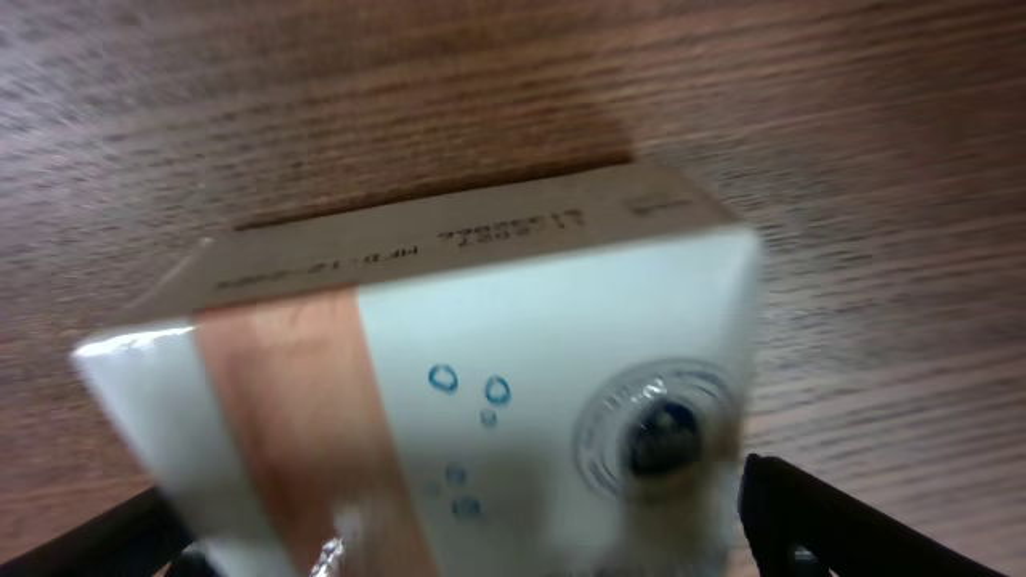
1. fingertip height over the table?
2.0 centimetres
